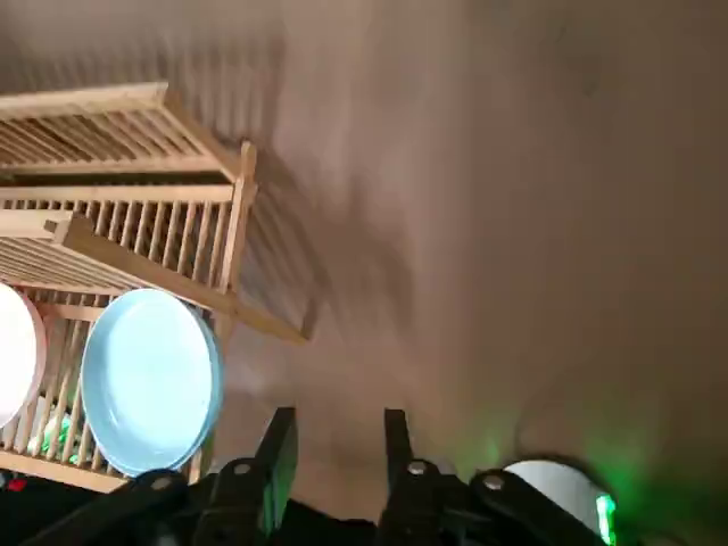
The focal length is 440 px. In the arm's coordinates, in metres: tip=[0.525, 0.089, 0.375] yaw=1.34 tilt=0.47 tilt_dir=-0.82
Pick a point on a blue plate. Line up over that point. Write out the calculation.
Blue plate: at (149, 379)
Where the gripper would land: (452, 164)
Error right in the image ≈ -0.297 m
Error up in the image ≈ -0.213 m
Image right, in the arm's axes = (cos(yaw), sin(yaw)) = (cos(1.34), sin(1.34)) = (0.229, 0.973)
Image up, in the arm's axes = (-sin(yaw), cos(yaw)) = (-0.973, 0.229)
Move = error right * image right + error up * image up = -0.297 * (0.229, 0.973) + (-0.213) * (-0.973, 0.229) = (0.139, -0.338) m
Target = tip + move = (0.525, 0.089) + (0.139, -0.338) = (0.664, -0.249) m
Length of the move = sqrt(0.139^2 + (-0.338)^2) = 0.365 m
Lined up before the move (within 0.02 m)? 0.365 >= 0.02, so no
